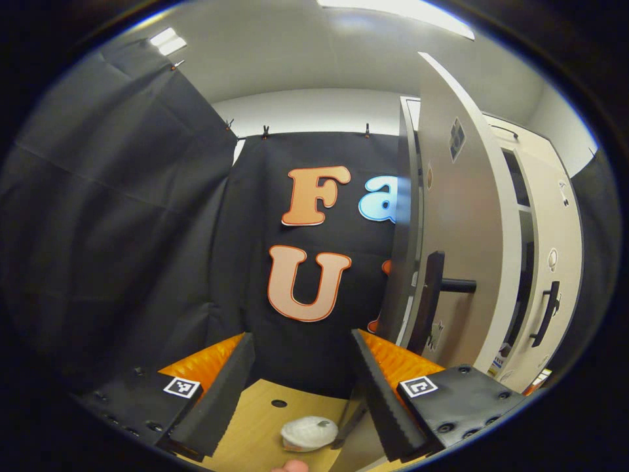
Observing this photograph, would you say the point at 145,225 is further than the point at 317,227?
No

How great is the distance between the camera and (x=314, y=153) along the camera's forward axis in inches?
37.25

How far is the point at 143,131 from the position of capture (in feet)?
1.330

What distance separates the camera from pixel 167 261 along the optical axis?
0.557m

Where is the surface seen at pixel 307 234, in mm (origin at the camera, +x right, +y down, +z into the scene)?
(-26, -7, 811)

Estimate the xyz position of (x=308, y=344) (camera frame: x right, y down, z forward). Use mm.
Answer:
(-16, 484, 724)

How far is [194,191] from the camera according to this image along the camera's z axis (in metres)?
0.669

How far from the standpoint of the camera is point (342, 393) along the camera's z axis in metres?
0.654

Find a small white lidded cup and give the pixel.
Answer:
(308,432)

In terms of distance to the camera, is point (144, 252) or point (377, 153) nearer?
point (144, 252)

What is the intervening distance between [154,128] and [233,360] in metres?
0.767

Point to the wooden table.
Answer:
(257, 419)

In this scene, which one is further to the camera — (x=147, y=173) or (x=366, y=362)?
(x=147, y=173)

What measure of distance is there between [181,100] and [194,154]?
28.5 cm

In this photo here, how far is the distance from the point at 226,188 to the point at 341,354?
924mm

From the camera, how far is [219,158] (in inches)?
32.60

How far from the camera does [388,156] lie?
86.6 centimetres

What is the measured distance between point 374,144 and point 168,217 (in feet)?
3.101

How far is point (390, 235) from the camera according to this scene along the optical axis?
75.5 cm
